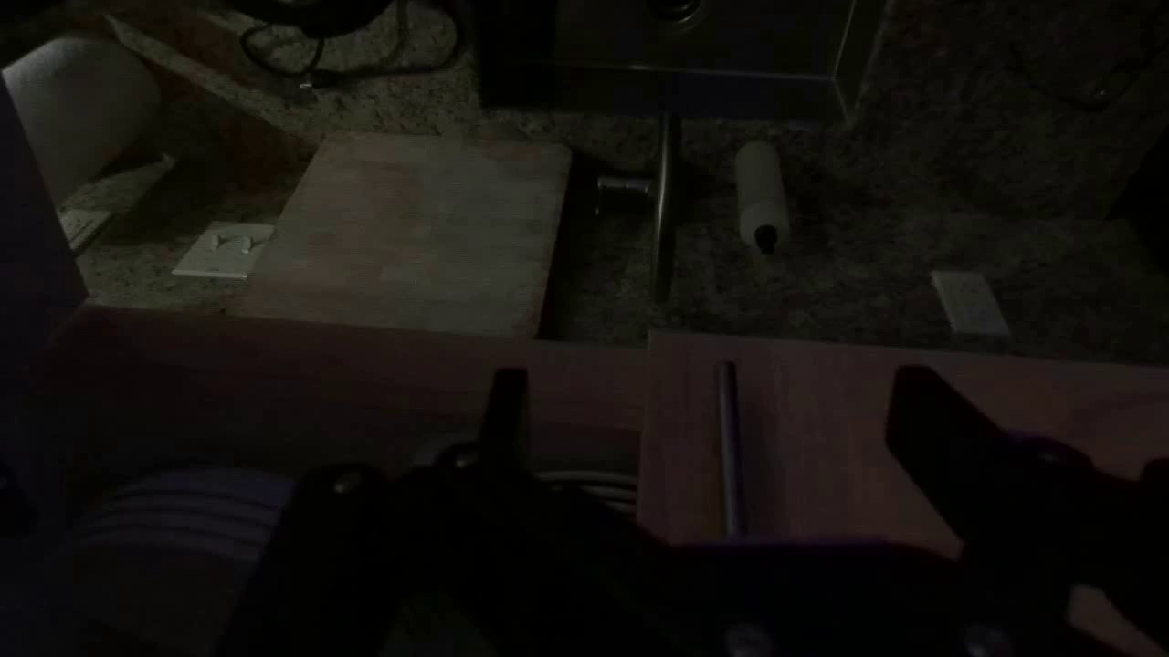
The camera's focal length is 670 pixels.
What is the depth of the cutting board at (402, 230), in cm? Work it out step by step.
True size ≈ 38.7 cm
Edges: (280, 220), (554, 243)
Size in the image = √((554 - 280)² + (243 - 220)²) = 275 px
Depth = focal length × true size / size in the image = 670 × 38.7 / 275 = 94.3 cm
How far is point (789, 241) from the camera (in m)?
0.933
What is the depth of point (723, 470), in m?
0.325
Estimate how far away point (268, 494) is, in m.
0.420
